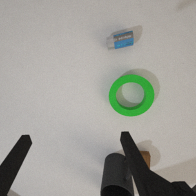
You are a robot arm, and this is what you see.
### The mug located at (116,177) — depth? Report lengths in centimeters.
Its depth is about 30.4 cm.

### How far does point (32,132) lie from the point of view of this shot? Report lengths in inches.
Roughly 17.0 in.

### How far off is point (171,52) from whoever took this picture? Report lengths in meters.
Approximately 0.291 m.

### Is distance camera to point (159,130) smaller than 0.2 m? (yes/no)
No

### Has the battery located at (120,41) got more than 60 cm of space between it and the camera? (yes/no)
No

